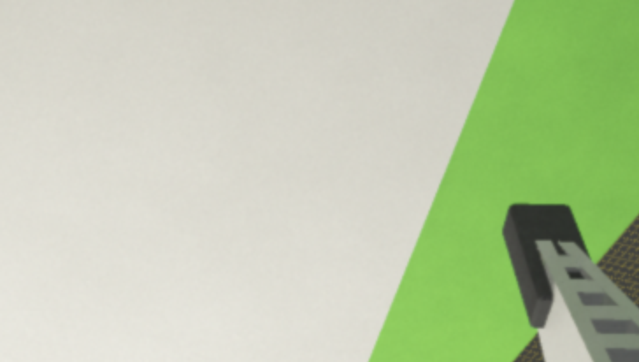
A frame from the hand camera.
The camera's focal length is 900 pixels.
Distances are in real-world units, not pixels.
Question: I'm wondering how far point (209, 20) is from point (467, 176). A rough figure will do.
Answer: ~119 mm

Question: How far are point (306, 340) and point (485, 336) from each other? A rough figure will do.
Answer: ~80 mm

Question: Guess how far point (209, 20) is from the lens. A rough figure will do.
Answer: ~291 mm

Question: How far is point (6, 227) to point (522, 108)? A rough figure will do.
Answer: ~201 mm

Question: What distance separates point (467, 176) from the camera? A rough figure will do.
Answer: ~347 mm

Question: Point (306, 340): more than 170 mm from the lens or not? Write 1 for yes and 0 for no.
Answer: 1

Question: Estimate the camera's range to point (294, 13). A rough figure will do.
Answer: ~292 mm

Question: Can you see whether point (485, 336) or point (6, 227) is farther from the camera?
Answer: point (485, 336)

